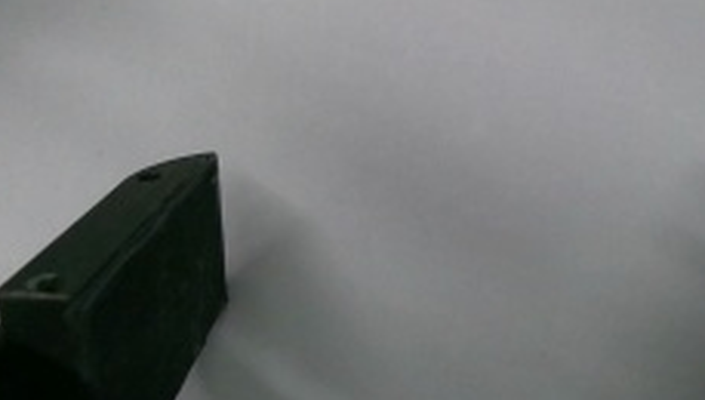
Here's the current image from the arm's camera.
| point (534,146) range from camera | 11.4 centimeters |
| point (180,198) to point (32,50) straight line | 7.0 centimeters |
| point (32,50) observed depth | 12.9 centimeters |
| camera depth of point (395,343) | 10.3 centimeters |
